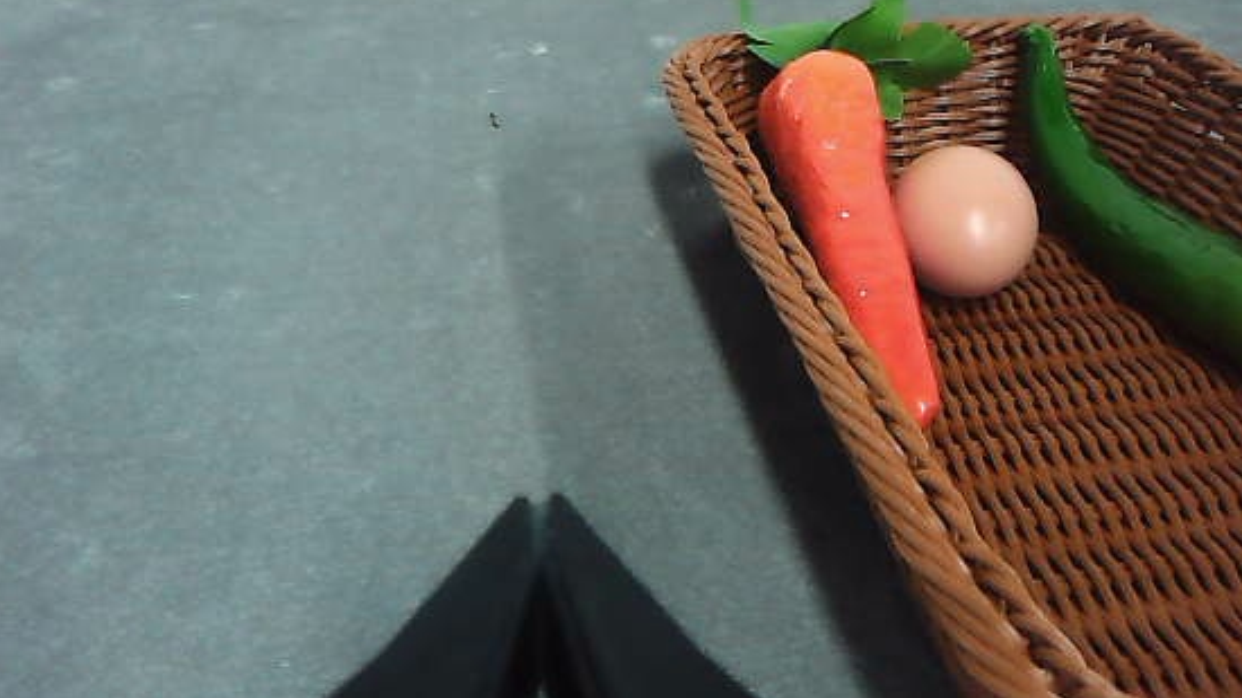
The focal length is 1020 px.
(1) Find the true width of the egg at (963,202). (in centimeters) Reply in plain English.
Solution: About 4.3 cm, judging by the image.
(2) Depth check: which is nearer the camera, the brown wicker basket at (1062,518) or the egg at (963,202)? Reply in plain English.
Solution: Pretty sure it's the brown wicker basket.
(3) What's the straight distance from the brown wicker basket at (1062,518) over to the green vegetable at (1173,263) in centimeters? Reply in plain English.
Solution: Roughly 10.2 cm in a straight line.
